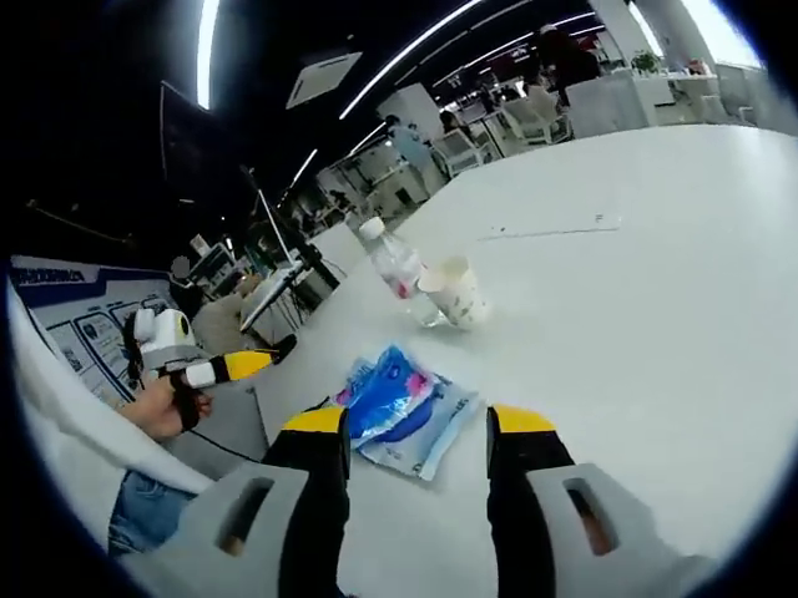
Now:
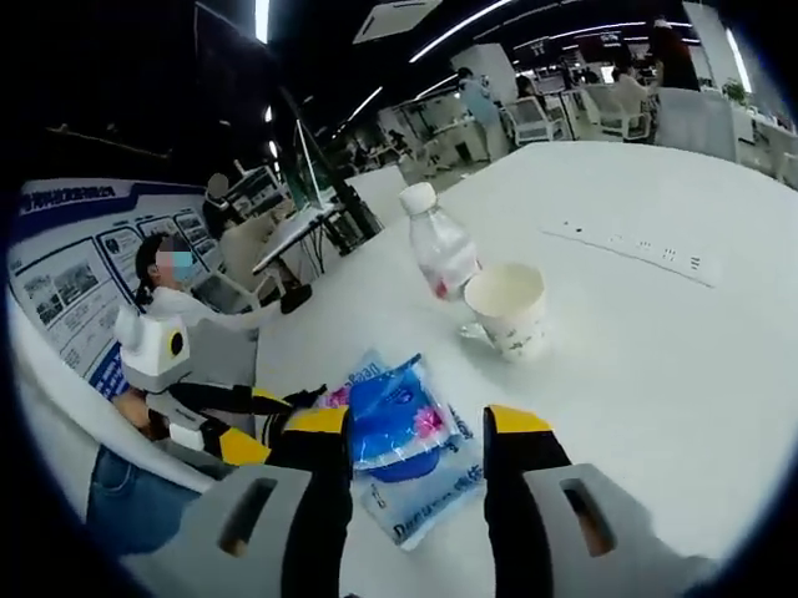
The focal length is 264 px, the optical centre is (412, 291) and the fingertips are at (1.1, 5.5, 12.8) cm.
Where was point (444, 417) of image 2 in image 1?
[427, 375]
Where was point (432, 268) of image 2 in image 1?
[391, 275]
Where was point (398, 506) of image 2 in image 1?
[411, 452]
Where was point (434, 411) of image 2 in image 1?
[419, 374]
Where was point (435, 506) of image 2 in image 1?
[439, 435]
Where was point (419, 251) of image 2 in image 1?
[379, 264]
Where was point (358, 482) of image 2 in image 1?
[374, 451]
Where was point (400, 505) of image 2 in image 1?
[413, 451]
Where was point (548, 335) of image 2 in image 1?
[489, 304]
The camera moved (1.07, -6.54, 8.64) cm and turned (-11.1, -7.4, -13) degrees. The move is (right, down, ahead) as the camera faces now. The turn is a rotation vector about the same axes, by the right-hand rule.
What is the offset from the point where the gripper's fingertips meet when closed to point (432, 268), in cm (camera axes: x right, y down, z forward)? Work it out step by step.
In image 1: (391, 275)
Lens distortion: small
Without the rotation = (391, 275) rotated by (11.1, 7.4, 13) degrees = (435, 222)
Disparity in y = 222 - 268 = -46 px
Pixels from centre = 222 - 291 = -69 px
Depth = (focal length * move down - pixels from centre * move ahead) / disparity = (264 * (-6.54) - (-69) * 8.64) / (-46) = (-1726.56 - (-596.16)) / (-46) = -1130.4 / (-46) = 24.6 cm
Right of the camera = (x - centre x) * depth / focal length = (432 - 412) * 24.6 / 264 = 1.9 cm
Down from the camera = (y - centre y) * depth / focal length = (268 - 291) * 24.6 / 264 = -2.1 cm
From the fingertips = (right, down, depth) - fingertips = (1.9, -2.1, 24.6) - (1.1, 5.5, 12.8) = (0.8, -7.6, 11.8) cm
Would the fingertips close on that exact spot? no
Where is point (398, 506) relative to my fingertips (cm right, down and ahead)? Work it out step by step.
In image 1: (411, 452)
Lens distortion: too large to triangulate
Estimated depth: about 16.3 cm
Right of the camera: about -1.1 cm
Down from the camera: about 17.8 cm
From the fingertips = (right, down, depth) - fingertips = (-1.1, 17.8, 16.3) - (1.1, 5.5, 12.8) = (-2.2, 12.3, 3.5) cm
Would the fingertips close on that exact spot? no
